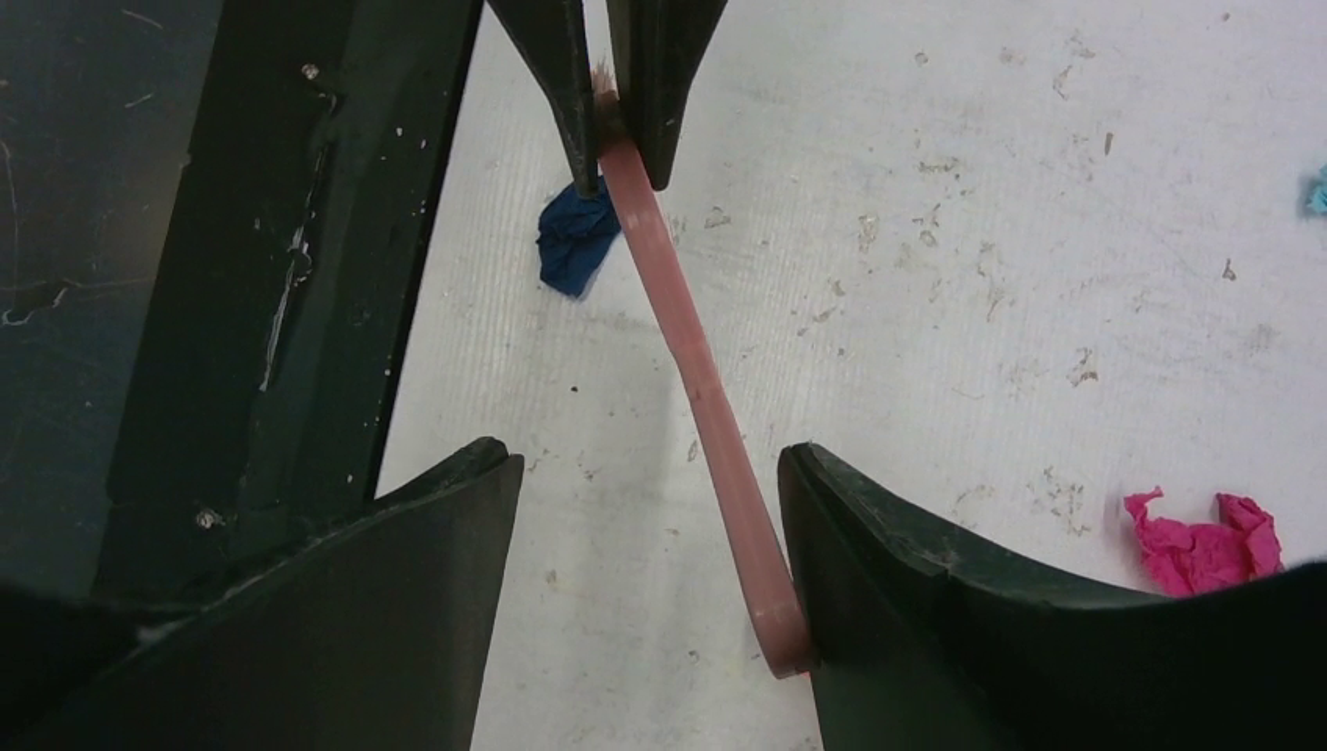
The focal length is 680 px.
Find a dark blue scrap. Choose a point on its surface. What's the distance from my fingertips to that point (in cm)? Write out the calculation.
Where the fingertips would meet: pixel (644, 458), depth: about 14.9 cm
Dark blue scrap: pixel (578, 219), depth: about 34.2 cm
Forward = object depth - fingertip depth = 34.2 - 14.9 = 19.3 cm
Right of the fingertips: about -3.7 cm
Down from the fingertips: about -9.6 cm
Total distance = sqrt(forward^2 + right^2 + down^2) = sqrt(19.3^2 + (-3.7)^2 + (-9.6)^2) = 21.9 cm
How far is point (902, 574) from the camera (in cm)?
7.6
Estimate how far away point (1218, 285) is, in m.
0.35
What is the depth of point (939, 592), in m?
0.07
